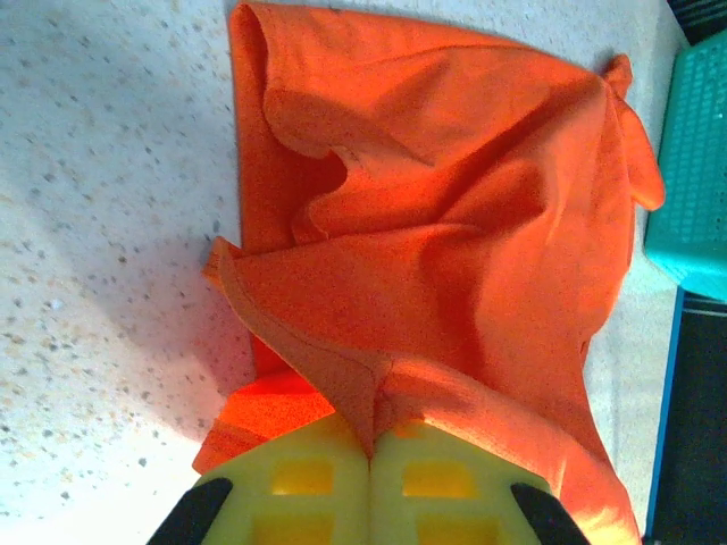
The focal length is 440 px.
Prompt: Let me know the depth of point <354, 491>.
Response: 6.1 cm

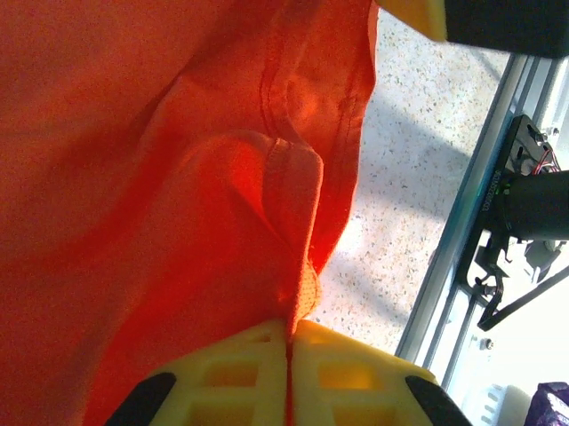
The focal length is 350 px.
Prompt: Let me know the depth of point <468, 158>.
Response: 32.4 cm

